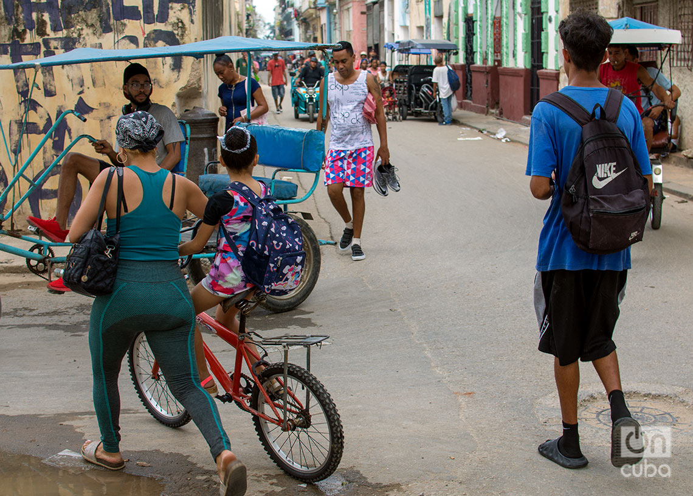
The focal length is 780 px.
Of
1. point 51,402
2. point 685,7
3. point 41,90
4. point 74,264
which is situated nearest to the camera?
point 74,264

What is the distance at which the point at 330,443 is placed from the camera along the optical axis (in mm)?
3250

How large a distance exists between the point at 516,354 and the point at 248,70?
3.47 meters

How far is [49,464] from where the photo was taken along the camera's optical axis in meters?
3.53

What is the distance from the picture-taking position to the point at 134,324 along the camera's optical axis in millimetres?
3156

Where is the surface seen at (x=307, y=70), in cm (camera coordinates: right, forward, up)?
(-110, 2219, 505)

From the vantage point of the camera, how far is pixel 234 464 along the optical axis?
3.02m

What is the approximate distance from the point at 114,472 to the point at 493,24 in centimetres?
2002

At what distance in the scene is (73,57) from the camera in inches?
199

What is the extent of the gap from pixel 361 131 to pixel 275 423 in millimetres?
4388

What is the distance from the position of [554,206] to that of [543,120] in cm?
39

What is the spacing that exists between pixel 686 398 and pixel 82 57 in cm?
418

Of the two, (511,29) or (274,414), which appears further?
(511,29)

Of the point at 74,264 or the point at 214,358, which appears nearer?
the point at 74,264

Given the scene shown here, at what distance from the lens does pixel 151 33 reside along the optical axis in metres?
8.69

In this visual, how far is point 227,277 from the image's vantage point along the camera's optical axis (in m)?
3.57

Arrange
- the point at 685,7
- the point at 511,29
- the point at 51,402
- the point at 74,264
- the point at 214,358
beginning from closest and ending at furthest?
the point at 74,264 < the point at 214,358 < the point at 51,402 < the point at 685,7 < the point at 511,29

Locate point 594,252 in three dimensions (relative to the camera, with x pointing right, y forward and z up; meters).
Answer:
(1.01, 3.17, -0.02)

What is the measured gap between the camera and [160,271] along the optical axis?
10.5 ft

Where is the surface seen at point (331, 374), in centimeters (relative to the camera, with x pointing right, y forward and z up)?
(-9, 470, -77)

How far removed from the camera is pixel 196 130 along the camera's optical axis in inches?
372

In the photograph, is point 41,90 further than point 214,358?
Yes

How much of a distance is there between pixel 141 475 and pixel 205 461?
1.00ft
